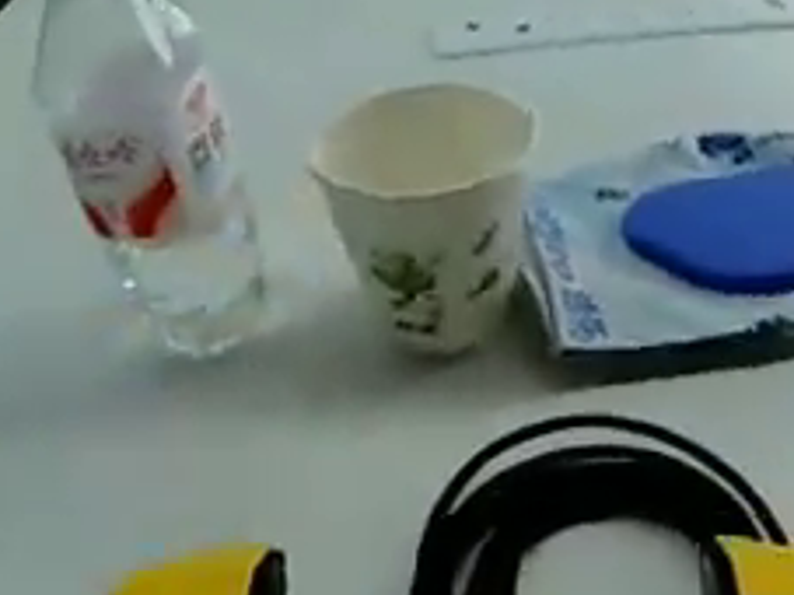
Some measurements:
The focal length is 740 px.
- Is the white paper cup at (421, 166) narrow enough relative to a 30mm gripper opening? Return JSON.
- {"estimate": false}
- Which way across the photo must the blue disc be dragged so that it reaches the white paper cup? Answer right or left. Return JSON.
- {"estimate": "left"}
